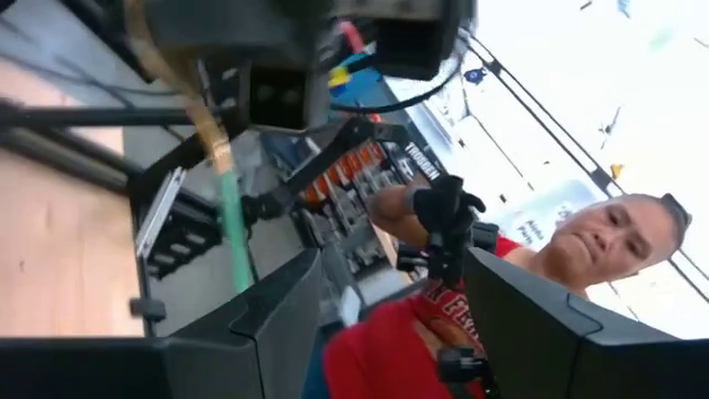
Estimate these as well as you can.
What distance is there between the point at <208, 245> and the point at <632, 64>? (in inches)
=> 121.3in
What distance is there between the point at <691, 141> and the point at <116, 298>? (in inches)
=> 126.9in
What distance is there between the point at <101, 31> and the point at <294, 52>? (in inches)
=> 32.0in
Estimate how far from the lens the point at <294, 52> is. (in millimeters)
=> 162mm
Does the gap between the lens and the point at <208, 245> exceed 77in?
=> No
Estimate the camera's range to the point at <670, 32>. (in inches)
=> 88.5in
